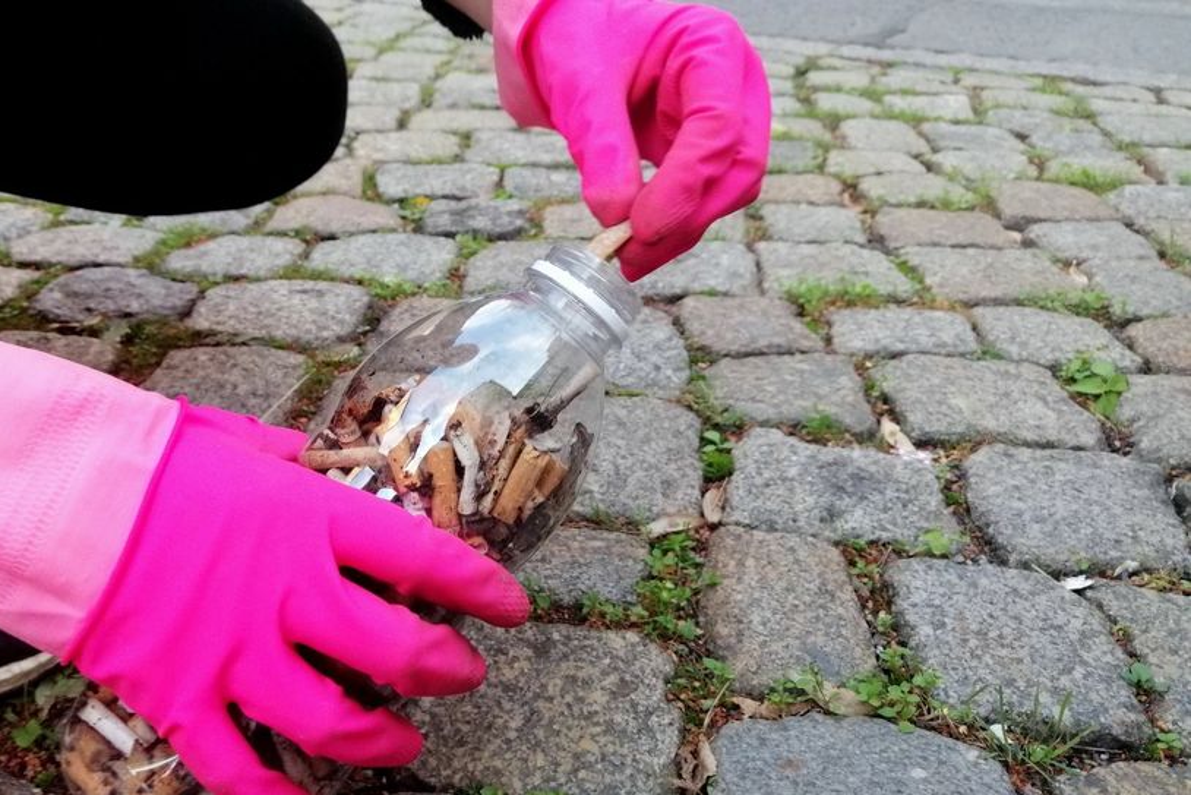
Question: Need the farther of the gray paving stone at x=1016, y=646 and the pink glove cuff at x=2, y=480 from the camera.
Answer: The gray paving stone.

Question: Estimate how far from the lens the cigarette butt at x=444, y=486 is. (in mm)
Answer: 495 millimetres.

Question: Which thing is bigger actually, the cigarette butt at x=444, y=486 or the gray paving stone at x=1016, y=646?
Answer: The gray paving stone.

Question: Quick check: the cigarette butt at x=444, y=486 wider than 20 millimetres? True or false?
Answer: False.

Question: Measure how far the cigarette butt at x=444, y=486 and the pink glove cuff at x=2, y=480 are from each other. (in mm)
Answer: 134 millimetres.

